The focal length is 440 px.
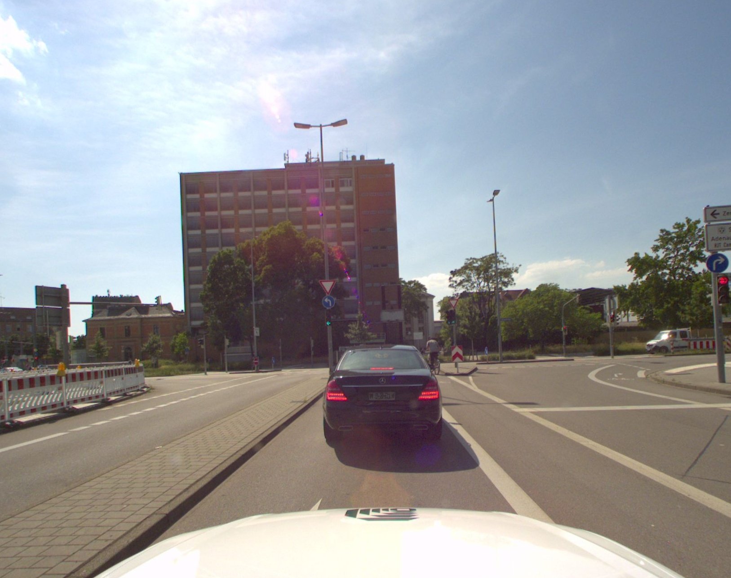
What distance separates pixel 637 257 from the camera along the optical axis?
52472mm

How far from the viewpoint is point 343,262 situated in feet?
213

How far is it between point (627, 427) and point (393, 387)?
4348 millimetres

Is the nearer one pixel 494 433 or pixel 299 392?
pixel 494 433

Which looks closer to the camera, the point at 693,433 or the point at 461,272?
the point at 693,433

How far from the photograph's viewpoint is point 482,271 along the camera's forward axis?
72.4m

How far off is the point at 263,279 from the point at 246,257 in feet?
29.5

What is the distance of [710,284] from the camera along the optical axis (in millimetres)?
48210

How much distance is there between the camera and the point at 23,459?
6.35 m

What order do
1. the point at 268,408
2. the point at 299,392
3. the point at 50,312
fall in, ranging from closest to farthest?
the point at 268,408 < the point at 299,392 < the point at 50,312

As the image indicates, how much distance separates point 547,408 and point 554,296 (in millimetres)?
42671

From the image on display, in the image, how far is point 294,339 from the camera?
5862 cm

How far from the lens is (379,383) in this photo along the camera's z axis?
600 cm

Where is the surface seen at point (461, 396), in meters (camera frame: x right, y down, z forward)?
(2.78, 3.06, 12.26)

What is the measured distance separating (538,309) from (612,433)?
44317mm

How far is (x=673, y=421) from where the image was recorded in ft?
25.1

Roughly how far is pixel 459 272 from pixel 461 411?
232ft

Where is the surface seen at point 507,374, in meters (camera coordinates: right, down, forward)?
(6.49, 3.86, 19.35)

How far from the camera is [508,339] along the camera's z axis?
5206 centimetres

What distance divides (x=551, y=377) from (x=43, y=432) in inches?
652

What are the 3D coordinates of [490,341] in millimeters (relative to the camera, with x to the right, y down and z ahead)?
(19807, 8240, 67983)

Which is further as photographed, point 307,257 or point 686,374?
point 307,257

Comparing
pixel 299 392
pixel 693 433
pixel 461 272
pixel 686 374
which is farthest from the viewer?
pixel 461 272
